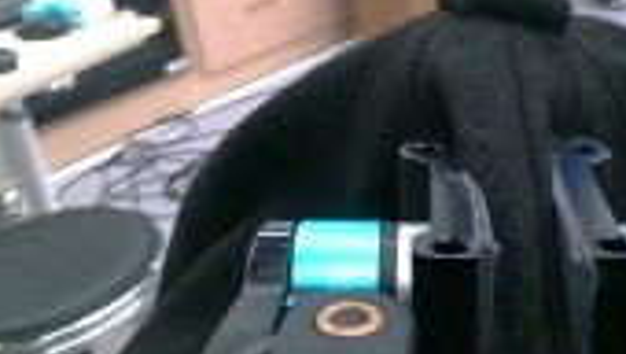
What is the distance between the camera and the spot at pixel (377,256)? Close to 8.5 centimetres.
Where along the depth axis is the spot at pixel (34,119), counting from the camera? Depth: 254.0 centimetres.
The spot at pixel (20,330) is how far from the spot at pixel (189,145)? ~163.6 centimetres
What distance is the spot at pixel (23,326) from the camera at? 100.9 centimetres from the camera.
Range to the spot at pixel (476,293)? Estimated at 7.8 centimetres.
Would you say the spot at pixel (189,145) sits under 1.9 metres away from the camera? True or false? False
